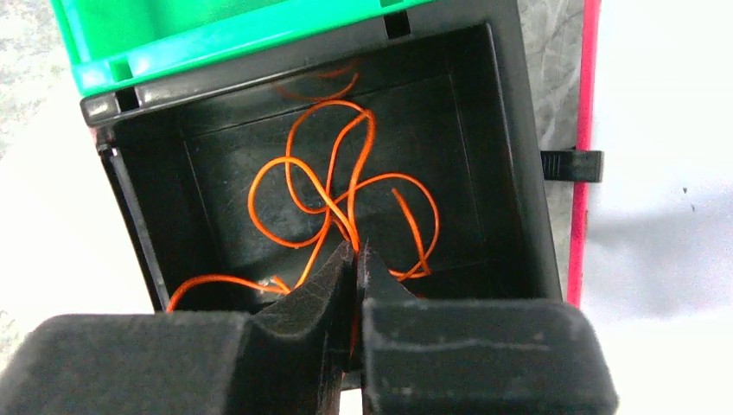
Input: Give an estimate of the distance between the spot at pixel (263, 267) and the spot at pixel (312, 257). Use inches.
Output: around 1.2 inches
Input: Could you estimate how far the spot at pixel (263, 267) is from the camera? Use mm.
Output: around 210 millimeters
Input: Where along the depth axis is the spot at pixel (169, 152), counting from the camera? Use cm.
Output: around 18.8 centimeters
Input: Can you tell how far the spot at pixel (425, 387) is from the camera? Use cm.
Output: around 2.9 centimeters
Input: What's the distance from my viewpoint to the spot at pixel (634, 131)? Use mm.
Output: around 144 millimeters
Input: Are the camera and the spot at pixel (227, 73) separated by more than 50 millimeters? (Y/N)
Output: Y
